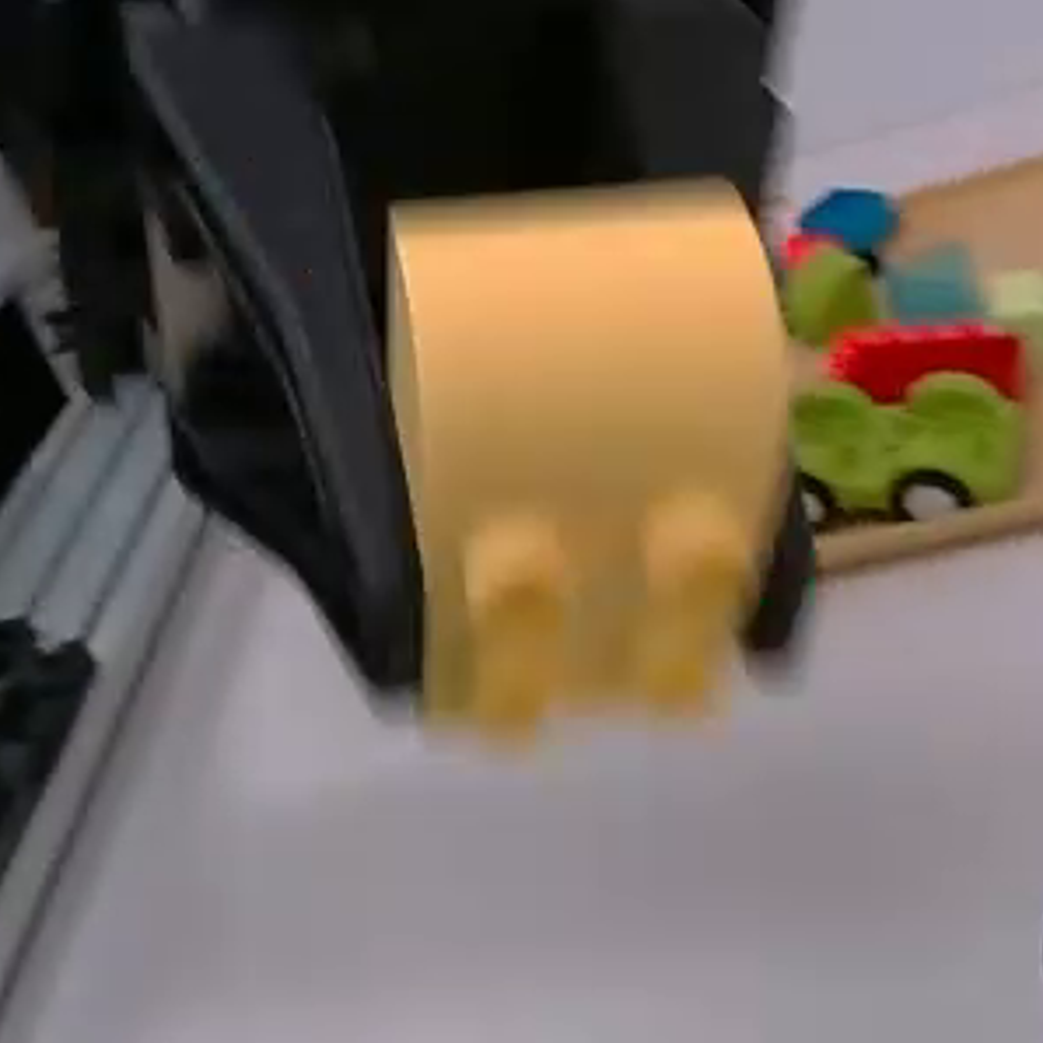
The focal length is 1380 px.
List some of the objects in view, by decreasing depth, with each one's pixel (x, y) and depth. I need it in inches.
- blue toy block: [862, 222]; 25.9 in
- blue toy block: [939, 285]; 22.6 in
- red toy block: [883, 362]; 21.2 in
- green toy car: [953, 442]; 19.1 in

